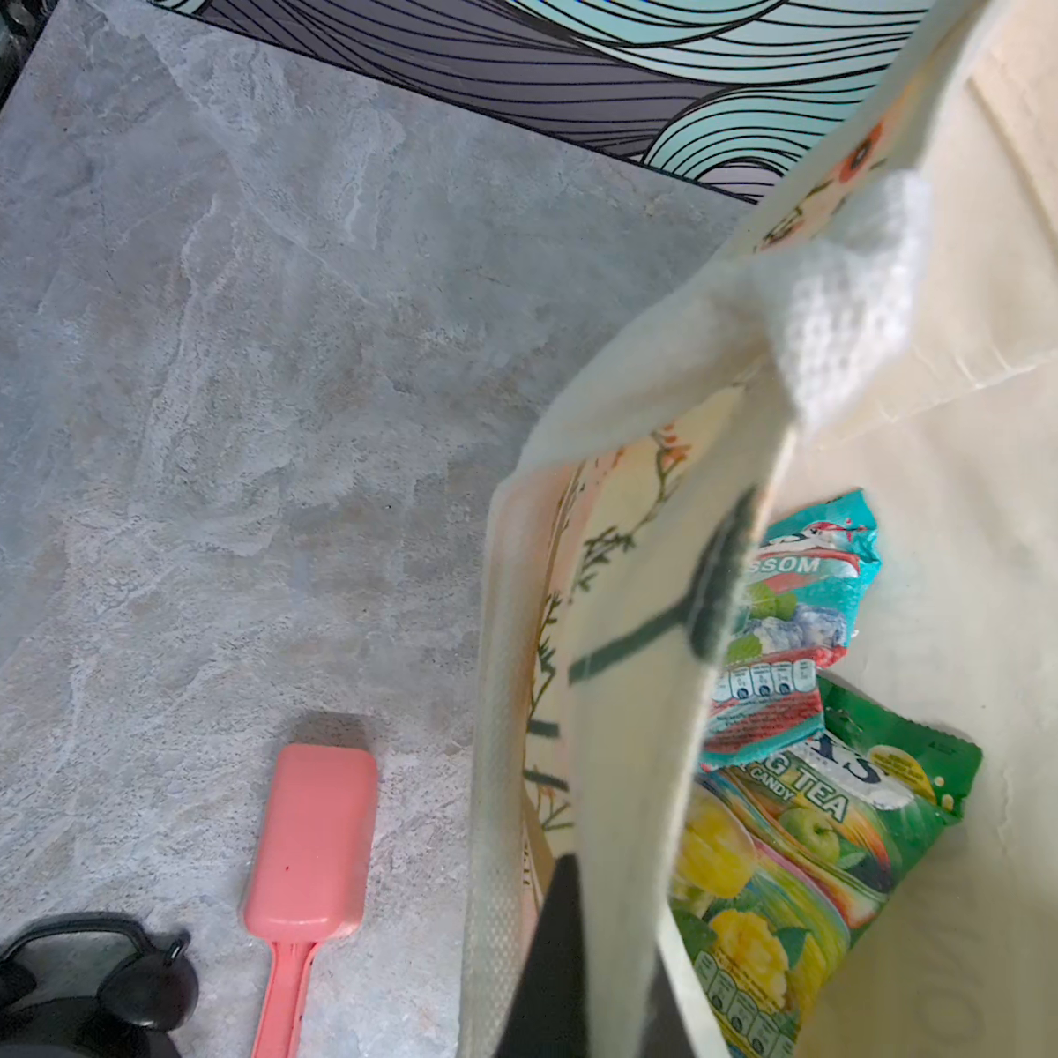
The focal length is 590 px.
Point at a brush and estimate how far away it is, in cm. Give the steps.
Position in the image: (313, 843)
Opposite edges: (247, 895), (363, 911)
Apparent size = √((363 - 247)² + (911 - 895)²) = 117 px
Real size ≈ 4.9 cm
Distance = focal length · real size / apparent size = 590 · 4.9 / 117 = 24.7 cm
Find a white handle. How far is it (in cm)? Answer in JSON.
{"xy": [849, 302], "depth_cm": 5.8}
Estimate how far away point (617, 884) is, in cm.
6.6
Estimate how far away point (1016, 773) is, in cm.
24.7
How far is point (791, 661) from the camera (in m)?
0.272
